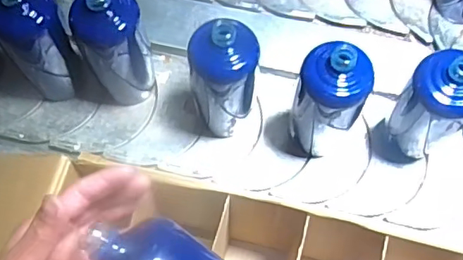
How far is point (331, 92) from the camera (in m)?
0.581
